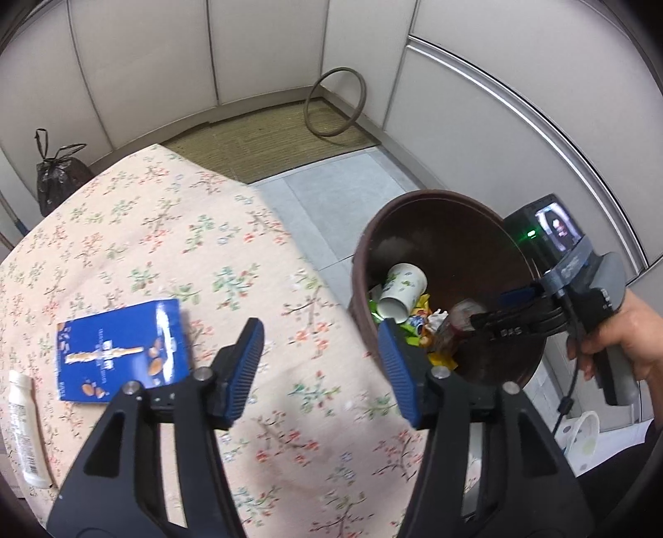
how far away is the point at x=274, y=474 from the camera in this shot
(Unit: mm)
156 millimetres

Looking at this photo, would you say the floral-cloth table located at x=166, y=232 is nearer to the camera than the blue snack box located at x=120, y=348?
No

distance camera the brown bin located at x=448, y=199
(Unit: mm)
288 millimetres

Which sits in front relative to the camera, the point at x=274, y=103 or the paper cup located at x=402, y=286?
The paper cup located at x=402, y=286

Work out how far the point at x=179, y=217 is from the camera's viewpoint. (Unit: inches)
10.7 inches

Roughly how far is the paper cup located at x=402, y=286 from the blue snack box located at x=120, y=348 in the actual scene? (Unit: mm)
368 millimetres

